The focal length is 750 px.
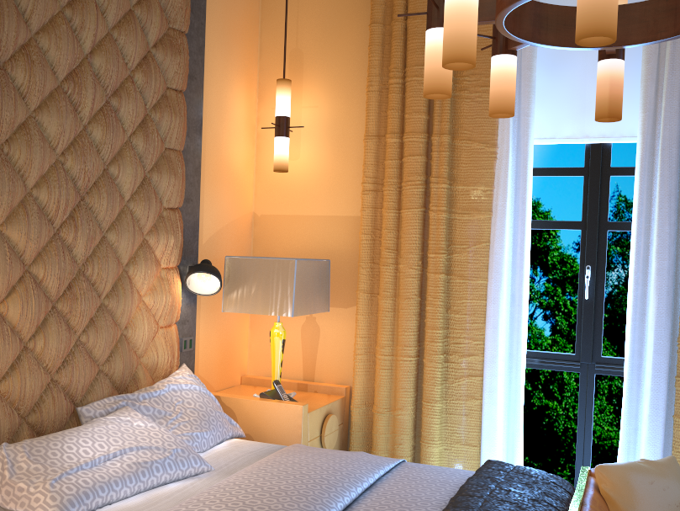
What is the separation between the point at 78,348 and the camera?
3.09 meters

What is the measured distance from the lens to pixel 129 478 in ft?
8.71

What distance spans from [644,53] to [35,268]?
3039mm

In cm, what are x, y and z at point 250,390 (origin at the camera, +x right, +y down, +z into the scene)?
(-53, 80, 439)

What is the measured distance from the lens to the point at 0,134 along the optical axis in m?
2.68

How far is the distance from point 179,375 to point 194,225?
0.82m

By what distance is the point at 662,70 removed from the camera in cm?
374

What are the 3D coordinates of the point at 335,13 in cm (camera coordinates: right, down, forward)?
(-3, -143, 448)

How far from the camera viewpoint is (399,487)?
290 centimetres

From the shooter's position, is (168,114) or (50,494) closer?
(50,494)

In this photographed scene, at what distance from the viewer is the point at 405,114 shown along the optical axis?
4.09 meters

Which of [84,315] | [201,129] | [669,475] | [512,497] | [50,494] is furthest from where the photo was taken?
[201,129]

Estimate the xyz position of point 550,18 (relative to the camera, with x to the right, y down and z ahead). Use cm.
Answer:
(67, -75, 240)

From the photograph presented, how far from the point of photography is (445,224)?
158 inches

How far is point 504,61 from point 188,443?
6.60ft

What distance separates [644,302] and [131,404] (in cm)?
253

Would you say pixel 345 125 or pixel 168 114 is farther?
pixel 345 125

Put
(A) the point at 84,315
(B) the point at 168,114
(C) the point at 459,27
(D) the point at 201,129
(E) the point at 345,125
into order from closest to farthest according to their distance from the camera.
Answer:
(C) the point at 459,27 < (A) the point at 84,315 < (B) the point at 168,114 < (D) the point at 201,129 < (E) the point at 345,125

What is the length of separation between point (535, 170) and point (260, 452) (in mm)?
2212

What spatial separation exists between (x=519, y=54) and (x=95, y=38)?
2157mm

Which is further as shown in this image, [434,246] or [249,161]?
[249,161]

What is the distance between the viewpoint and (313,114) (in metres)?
4.52

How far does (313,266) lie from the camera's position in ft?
13.1
